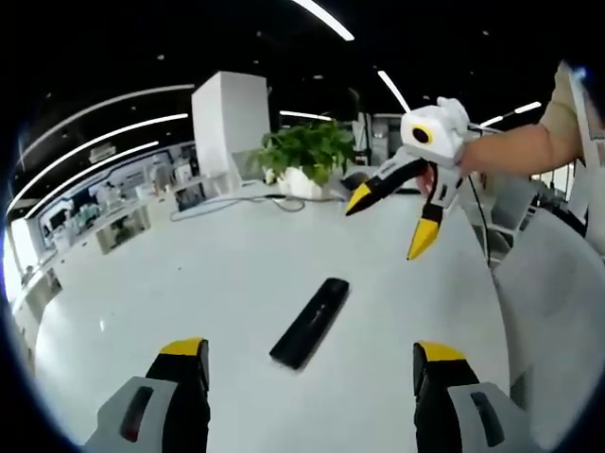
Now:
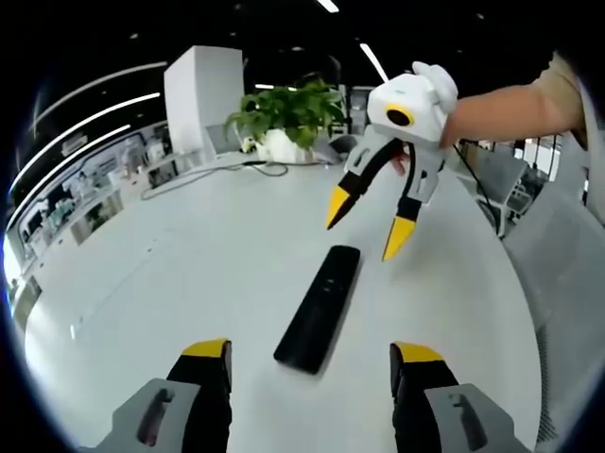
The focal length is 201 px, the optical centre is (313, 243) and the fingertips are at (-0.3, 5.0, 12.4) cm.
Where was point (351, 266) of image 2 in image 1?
[340, 294]
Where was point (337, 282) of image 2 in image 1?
[326, 306]
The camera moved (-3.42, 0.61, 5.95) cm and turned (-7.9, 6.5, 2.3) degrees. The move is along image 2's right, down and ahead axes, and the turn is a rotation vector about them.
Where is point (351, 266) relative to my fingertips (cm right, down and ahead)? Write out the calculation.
In image 1: (340, 294)
Lens distortion: small
Corrected for the turn = (340, 294) rotated by (7.9, -6.5, -2.3) degrees = (318, 264)
Shift in x = 318 − 351 = -33 px
Pixels from centre = 318 − 313 = 5 px
Depth = (focal length × move right − pixels from centre × move ahead) / shift = (201 × (-3.42) − 5 × 5.95) / (-33) = (-687.42 − 29.75) / (-33) = -717.17 / (-33) = 21.7 cm
Right of the camera = (x − centre x) × depth / focal length = (351 − 313) × 21.7 / 201 = 4.1 cm
Down from the camera = (y − centre y) × depth / focal length = (266 − 243) × 21.7 / 201 = 2.5 cm
From the fingertips = (right, down, depth) − fingertips = (4.1, 2.5, 21.7) − (-0.3, 5.0, 12.4) = (4.4, -2.5, 9.3) cm
Between the fingers? no
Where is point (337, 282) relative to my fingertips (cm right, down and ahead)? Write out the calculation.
In image 1: (326, 306)
Lens distortion: small
Corrected for the turn = (326, 306) rotated by (7.9, -6.5, -2.3) degrees = (305, 276)
Shift in x = 305 − 337 = -32 px
Pixels from centre = 305 − 313 = -8 px
Depth = (focal length × move right − pixels from centre × move ahead) / shift = (201 × (-3.42) − (-8) × 5.95) / (-32) = (-687.42 − (-47.6)) / (-32) = -639.82 / (-32) = 20.0 cm
Right of the camera = (x − centre x) × depth / focal length = (337 − 313) × 20.0 / 201 = 2.4 cm
Down from the camera = (y − centre y) × depth / focal length = (282 − 243) × 20.0 / 201 = 3.9 cm
From the fingertips = (right, down, depth) − fingertips = (2.4, 3.9, 20.0) − (-0.3, 5.0, 12.4) = (2.7, -1.1, 7.6) cm
Between the fingers? no
